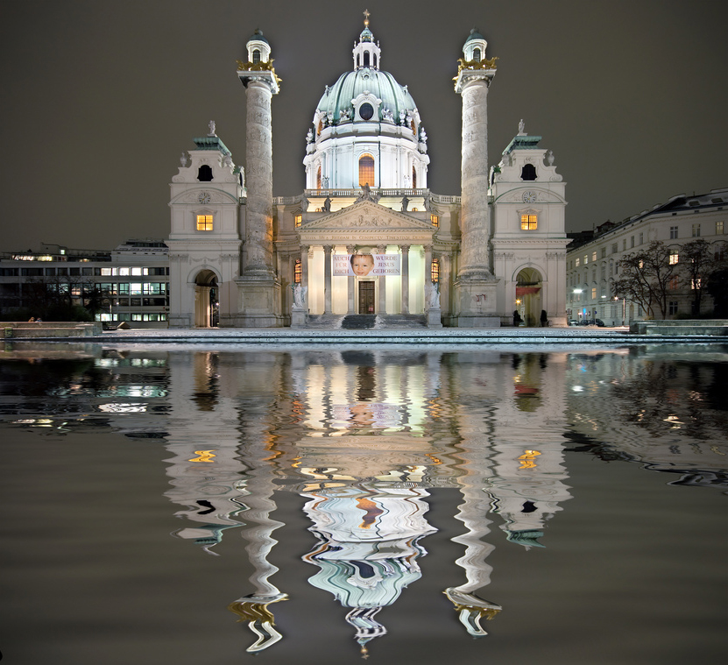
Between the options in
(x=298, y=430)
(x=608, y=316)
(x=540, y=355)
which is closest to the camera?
(x=298, y=430)

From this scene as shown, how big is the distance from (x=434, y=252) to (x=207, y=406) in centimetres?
5064

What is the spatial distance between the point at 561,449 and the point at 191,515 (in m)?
3.65

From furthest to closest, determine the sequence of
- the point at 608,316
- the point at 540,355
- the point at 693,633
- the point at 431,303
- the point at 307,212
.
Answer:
the point at 608,316, the point at 307,212, the point at 431,303, the point at 540,355, the point at 693,633

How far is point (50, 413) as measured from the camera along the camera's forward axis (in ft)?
25.4

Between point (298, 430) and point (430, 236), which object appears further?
point (430, 236)

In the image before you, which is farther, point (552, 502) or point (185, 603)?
point (552, 502)

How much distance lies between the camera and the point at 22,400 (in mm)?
8945

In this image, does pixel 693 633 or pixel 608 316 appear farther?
pixel 608 316

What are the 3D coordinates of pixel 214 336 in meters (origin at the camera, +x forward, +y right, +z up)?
(31.30, -8.80, -0.21)

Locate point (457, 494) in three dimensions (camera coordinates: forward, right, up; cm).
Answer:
(393, 69, -120)

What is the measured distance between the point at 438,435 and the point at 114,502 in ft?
11.3

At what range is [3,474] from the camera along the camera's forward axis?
4.63 m

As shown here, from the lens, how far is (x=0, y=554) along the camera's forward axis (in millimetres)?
2969

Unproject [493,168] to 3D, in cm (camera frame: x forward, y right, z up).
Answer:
(5700, 1387, 1752)

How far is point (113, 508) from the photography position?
3.71 meters

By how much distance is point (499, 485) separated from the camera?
13.6 feet

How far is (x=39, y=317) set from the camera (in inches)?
1591

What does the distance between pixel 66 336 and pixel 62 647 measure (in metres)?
33.8

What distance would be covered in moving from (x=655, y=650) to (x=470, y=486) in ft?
6.91

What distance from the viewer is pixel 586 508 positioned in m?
3.63

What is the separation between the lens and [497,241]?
2093 inches

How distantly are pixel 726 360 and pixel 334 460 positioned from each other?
17.5 metres
